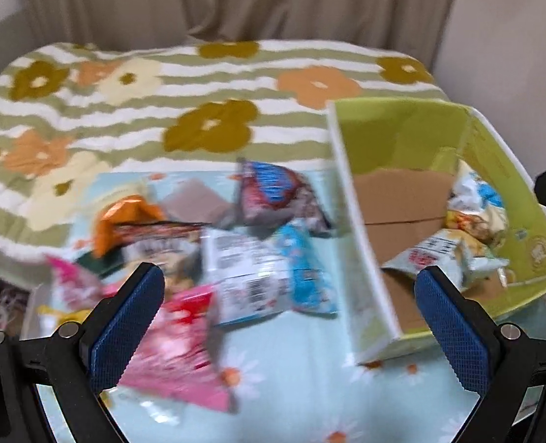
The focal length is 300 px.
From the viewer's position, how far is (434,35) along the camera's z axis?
40.85 inches

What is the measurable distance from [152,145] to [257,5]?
829 mm

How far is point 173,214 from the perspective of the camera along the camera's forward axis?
1.319 ft

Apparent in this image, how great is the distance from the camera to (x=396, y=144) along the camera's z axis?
430mm

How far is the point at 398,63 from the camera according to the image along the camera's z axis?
1.08m

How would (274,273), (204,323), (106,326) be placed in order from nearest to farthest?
(106,326)
(204,323)
(274,273)

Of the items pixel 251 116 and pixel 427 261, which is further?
pixel 251 116

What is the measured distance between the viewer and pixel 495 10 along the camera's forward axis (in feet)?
2.16

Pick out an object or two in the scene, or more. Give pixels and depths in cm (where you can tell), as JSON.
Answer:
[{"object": "pink packet", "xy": [178, 347], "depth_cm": 24.9}, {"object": "orange bag", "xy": [129, 220], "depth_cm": 36.7}, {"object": "dark red bag", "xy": [276, 195], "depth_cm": 36.5}, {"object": "light blue packet", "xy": [301, 279], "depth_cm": 31.5}, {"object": "green-striped flowered blanket", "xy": [193, 102], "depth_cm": 91.4}, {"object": "grey-white bag", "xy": [434, 259]}]

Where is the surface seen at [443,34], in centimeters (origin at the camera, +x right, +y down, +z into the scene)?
(77.4, -83.1, 101.4)

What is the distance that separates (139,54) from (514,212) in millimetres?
1435

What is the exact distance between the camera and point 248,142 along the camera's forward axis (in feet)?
2.63

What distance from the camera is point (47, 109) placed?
826 millimetres

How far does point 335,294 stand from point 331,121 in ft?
0.70

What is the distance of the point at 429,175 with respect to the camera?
46.0 centimetres

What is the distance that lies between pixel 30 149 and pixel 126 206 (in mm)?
698

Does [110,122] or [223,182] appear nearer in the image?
[223,182]

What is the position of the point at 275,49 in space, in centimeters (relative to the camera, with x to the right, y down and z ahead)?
(0.4, -70.6, 110.6)
